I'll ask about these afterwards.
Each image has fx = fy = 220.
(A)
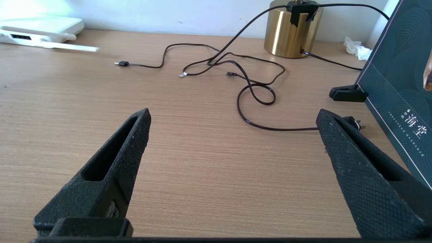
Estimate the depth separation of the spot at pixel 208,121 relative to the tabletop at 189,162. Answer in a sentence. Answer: The spot at pixel 208,121 is 6 cm farther back.
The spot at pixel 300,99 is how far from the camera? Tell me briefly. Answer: 43 cm.
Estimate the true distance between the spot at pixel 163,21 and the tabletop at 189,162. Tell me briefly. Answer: Roughly 48 cm in a straight line.
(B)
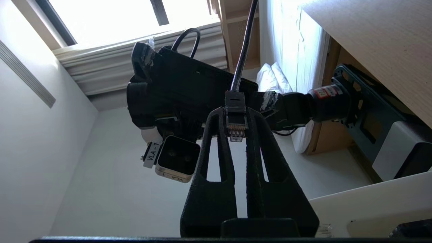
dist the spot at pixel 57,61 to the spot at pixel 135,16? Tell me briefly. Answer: About 95 cm, straight-line.
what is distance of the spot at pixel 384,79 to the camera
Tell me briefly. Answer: About 35 cm.
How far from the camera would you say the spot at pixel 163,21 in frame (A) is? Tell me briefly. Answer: Estimated at 62 cm.
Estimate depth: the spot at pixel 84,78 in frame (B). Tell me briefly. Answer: About 252 cm.
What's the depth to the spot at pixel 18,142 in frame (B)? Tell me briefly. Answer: Roughly 171 cm from the viewpoint.
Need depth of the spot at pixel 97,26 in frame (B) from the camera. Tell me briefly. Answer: Looks like 236 cm.
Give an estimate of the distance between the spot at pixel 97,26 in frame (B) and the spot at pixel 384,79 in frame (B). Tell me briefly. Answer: 273 cm or so.
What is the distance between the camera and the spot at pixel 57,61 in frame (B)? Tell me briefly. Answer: Roughly 229 cm from the viewpoint.
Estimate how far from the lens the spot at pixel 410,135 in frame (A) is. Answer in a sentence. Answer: I'd estimate 32 cm.
